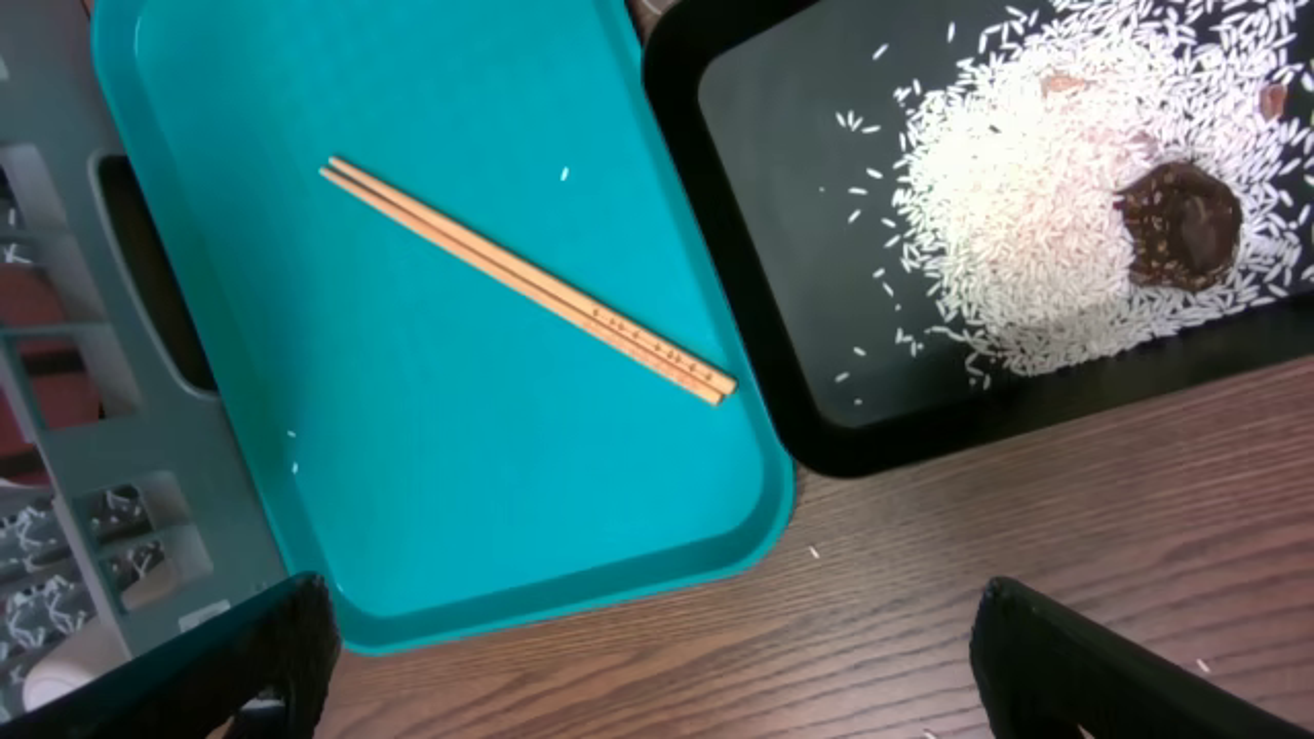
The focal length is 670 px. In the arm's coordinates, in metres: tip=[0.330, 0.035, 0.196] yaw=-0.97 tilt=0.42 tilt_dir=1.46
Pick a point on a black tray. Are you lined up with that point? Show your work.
Black tray: at (809, 304)
Where the gripper would land: (805, 379)
Gap right in the image ≈ 0.000 m
Gap up in the image ≈ 0.032 m
Image right, in the arm's axes = (cos(yaw), sin(yaw)) = (cos(-0.97), sin(-0.97)) = (0.565, -0.825)
Image up, in the arm's axes = (-sin(yaw), cos(yaw)) = (0.825, 0.565)
Move = gap right · image right + gap up · image up = 0.000 · (0.565, -0.825) + 0.032 · (0.825, 0.565) = (0.026, 0.018) m
Target = tip + move = (0.330, 0.035) + (0.026, 0.018) = (0.356, 0.053) m
Distance to move = √(0.026² + 0.018²) = 0.032 m
Lined up (within 0.02 m)? 0.032 ≥ 0.02, so no
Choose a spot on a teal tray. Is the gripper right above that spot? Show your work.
Teal tray: at (522, 485)
Where the gripper would land: (805, 379)
Gap right in the image ≈ -0.139 m
Gap up in the image ≈ -0.065 m
Image right, in the arm's axes = (cos(yaw), sin(yaw)) = (cos(-0.97), sin(-0.97)) = (0.565, -0.825)
Image up, in the arm's axes = (-sin(yaw), cos(yaw)) = (0.825, 0.565)
Move = gap right · image right + gap up · image up = -0.139 · (0.565, -0.825) + (-0.065) · (0.825, 0.565) = (-0.132, 0.078) m
Target = tip + move = (0.330, 0.035) + (-0.132, 0.078) = (0.198, 0.113) m
Distance to move = √((-0.132)² + 0.078²) = 0.153 m
Lined up (within 0.02 m)? 0.153 ≥ 0.02, so no
